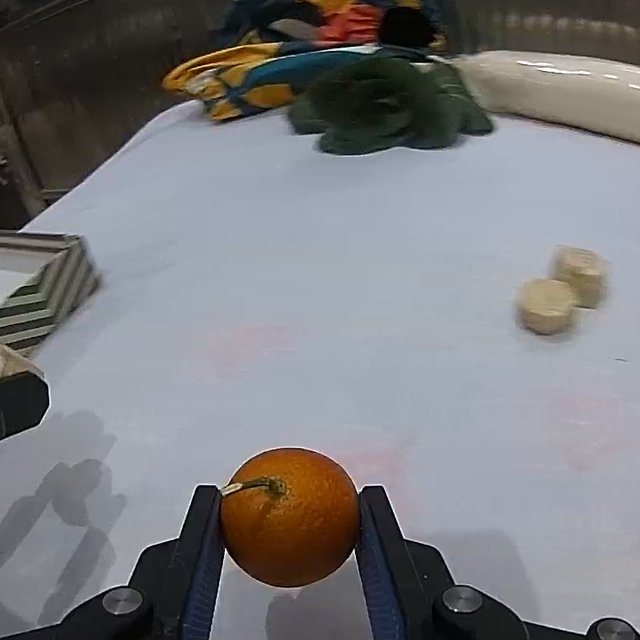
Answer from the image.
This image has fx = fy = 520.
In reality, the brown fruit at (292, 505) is 3 centimetres wide.
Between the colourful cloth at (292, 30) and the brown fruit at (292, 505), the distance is 64 centimetres.
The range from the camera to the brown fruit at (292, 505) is 11 centimetres.
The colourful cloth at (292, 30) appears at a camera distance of 55 centimetres.
